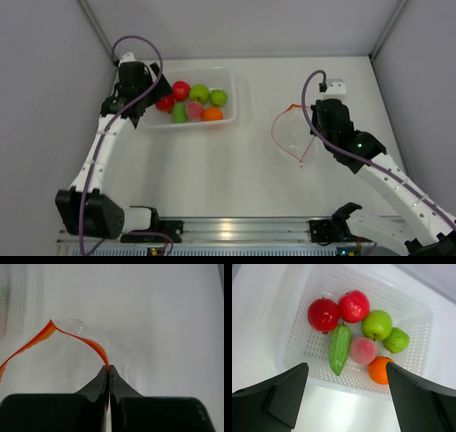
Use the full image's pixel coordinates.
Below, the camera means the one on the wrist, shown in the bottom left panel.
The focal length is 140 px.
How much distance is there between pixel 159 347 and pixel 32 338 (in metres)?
0.346

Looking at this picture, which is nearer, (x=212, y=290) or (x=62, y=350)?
(x=62, y=350)

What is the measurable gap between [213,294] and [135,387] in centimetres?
36.3

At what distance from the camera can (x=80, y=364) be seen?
1.167 feet

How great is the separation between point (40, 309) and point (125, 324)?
0.242m

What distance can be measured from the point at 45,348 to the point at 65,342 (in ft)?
0.188

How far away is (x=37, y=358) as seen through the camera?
0.356 metres

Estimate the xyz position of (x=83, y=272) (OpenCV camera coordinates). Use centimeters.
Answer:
(-8.5, -23.2, 41.0)

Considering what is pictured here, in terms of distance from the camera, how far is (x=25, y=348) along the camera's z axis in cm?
36.1

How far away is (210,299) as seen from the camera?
15.97 inches

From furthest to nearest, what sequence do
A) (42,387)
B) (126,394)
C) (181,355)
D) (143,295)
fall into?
(143,295) > (181,355) > (42,387) > (126,394)

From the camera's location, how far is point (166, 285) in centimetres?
41.0

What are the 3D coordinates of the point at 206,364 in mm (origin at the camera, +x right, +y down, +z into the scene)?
(257, 42, 367)

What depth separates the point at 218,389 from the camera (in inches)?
13.99

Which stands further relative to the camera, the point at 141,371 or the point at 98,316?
the point at 98,316

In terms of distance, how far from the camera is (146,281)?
0.411 metres

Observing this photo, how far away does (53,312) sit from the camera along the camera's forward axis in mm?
382
